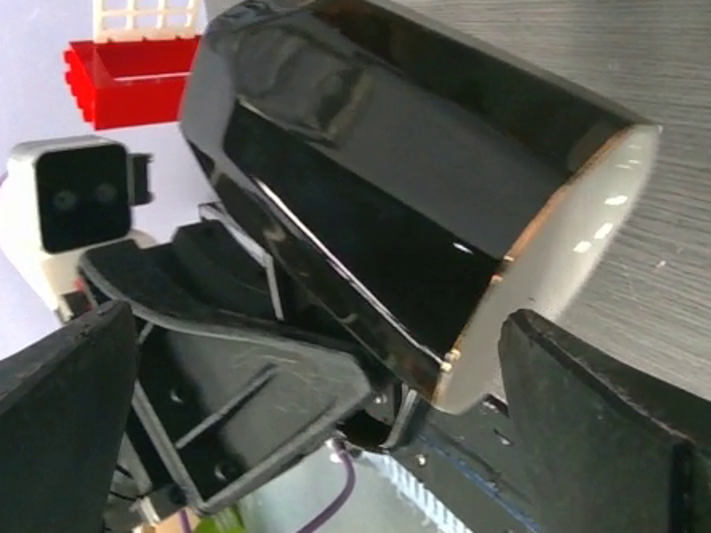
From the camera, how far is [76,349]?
0.364 ft

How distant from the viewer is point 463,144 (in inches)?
5.66

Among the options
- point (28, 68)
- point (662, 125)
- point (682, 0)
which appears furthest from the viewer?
point (28, 68)

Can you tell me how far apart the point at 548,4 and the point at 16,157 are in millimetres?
236

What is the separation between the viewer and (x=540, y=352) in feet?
0.398

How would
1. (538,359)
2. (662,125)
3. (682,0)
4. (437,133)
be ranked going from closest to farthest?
(538,359)
(437,133)
(682,0)
(662,125)

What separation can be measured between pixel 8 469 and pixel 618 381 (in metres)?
0.083

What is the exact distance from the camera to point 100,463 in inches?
4.77

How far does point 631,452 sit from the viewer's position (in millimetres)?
86

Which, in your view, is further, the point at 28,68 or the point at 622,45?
the point at 28,68

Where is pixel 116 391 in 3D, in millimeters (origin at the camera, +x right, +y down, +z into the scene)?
(-45, 24, 131)

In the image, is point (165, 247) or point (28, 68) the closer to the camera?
point (165, 247)

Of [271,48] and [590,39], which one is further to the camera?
[590,39]

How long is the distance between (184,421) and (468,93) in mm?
145

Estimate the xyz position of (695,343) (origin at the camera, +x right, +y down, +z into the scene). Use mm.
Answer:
(139, 31, 289)

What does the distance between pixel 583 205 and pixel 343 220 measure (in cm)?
5.2

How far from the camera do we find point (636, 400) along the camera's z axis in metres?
0.093

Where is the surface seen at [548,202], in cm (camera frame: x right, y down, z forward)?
(3.7, -1.2, 13.3)

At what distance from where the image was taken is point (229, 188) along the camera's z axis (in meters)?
0.185

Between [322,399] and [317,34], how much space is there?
99 mm

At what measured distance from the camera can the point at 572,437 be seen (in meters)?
0.107

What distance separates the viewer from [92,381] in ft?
0.382

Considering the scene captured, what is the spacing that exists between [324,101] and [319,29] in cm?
2.2
